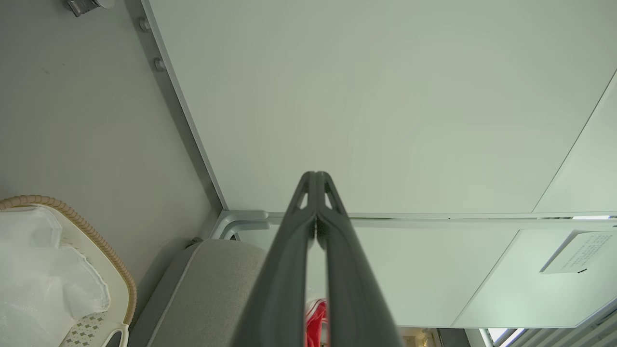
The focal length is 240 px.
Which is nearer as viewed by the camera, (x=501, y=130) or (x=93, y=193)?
(x=93, y=193)

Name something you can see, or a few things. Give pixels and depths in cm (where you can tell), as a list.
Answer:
- clothing (315,323)
- basket (96,241): 33.0 cm

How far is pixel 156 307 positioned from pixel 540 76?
3.678ft

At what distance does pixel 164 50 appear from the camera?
1.932 feet

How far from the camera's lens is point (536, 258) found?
859 mm

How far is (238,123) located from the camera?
68.8 centimetres

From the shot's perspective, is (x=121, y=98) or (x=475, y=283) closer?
(x=121, y=98)

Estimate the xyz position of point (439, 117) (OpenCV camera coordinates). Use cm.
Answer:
(35.5, -13.3, 63.1)

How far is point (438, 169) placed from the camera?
0.726 m

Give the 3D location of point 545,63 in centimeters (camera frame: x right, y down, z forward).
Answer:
(56.2, -24.4, 52.2)

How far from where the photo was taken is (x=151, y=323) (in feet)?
1.796

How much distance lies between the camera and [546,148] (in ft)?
2.103

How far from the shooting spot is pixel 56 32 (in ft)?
1.310

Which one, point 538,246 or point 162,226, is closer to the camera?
point 162,226

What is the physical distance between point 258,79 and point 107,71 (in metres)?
0.342

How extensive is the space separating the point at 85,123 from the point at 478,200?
1.097m

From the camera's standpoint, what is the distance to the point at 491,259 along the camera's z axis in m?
0.921

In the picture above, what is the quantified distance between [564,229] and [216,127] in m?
1.213
